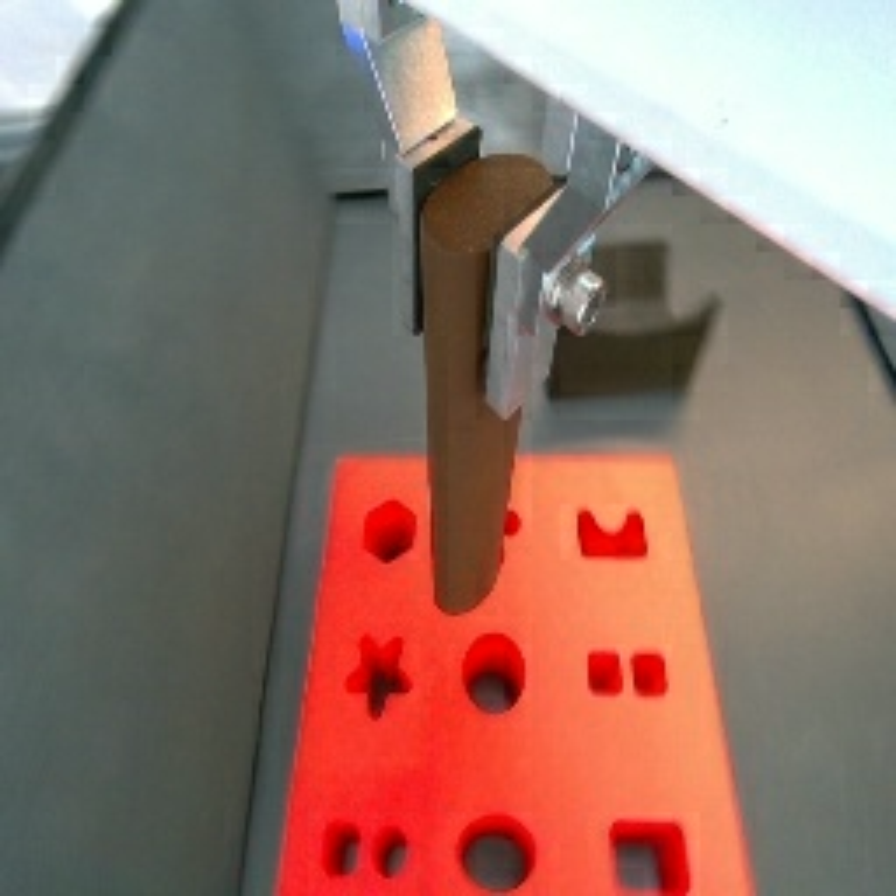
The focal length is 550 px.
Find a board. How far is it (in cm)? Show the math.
Pixel: (561, 754)
Edge pixels: (309, 675), (712, 675)
Apparent span = 712 - 309 = 403 px
Real span ≈ 22.7 cm
Distance from the camera = focal length · real span / apparent span = 550 · 22.7 / 403 = 31.0 cm
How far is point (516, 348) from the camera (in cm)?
11.8
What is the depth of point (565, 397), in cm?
45.8
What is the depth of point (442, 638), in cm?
32.1
